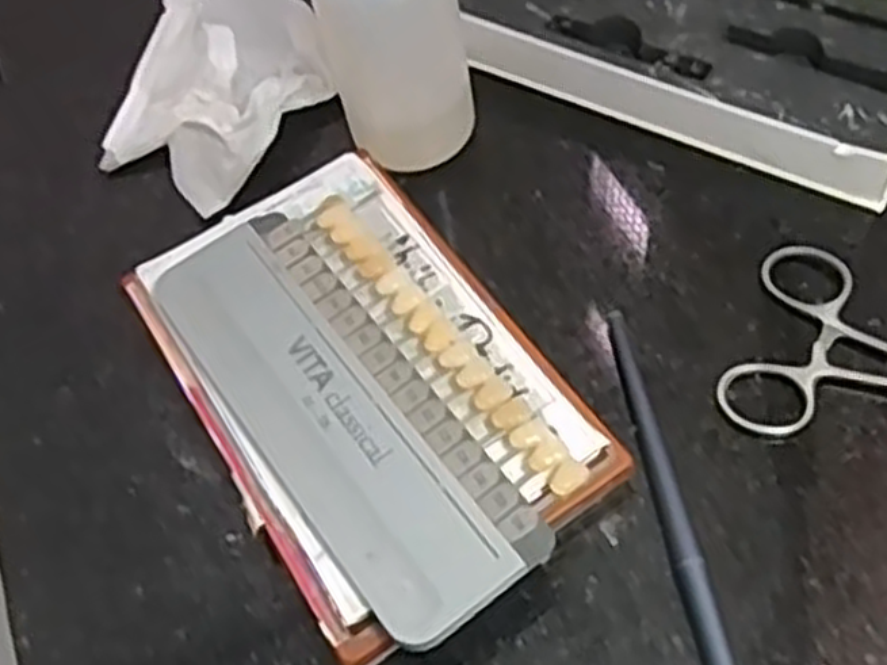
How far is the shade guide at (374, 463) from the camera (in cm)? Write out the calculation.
Endpoints: (210, 243), (491, 603)
Real size ≈ 13.4 cm
Apparent size = √((491 - 210)² + (603 - 243)²) = 457 px
Focal length ≈ 1010 px
Distance = focal length × real size / apparent size = 1010 × 13.4 / 457 = 29.6 cm
